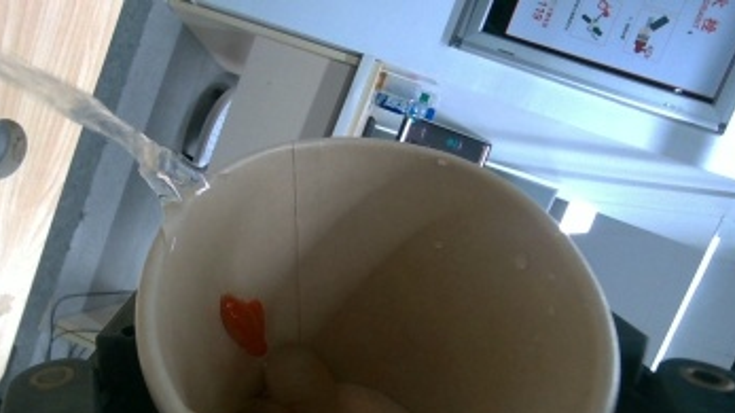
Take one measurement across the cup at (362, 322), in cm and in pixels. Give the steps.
Actual span ≈ 7.2 cm
Endpoints: (136, 322), (611, 322)
Span in pixels = 611 - 136 = 475 px
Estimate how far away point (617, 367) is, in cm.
6.6
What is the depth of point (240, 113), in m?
1.488
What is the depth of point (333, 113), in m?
1.442
